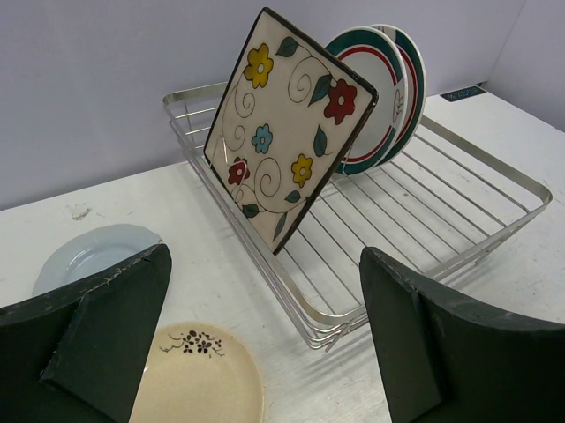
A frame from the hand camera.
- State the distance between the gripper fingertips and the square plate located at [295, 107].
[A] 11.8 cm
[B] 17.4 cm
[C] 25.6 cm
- C
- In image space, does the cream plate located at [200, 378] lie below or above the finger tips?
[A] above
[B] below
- B
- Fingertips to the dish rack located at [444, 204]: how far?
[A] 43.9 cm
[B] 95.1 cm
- A
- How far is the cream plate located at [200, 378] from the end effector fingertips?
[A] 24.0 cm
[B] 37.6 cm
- A
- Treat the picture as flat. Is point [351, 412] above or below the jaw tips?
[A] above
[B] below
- B
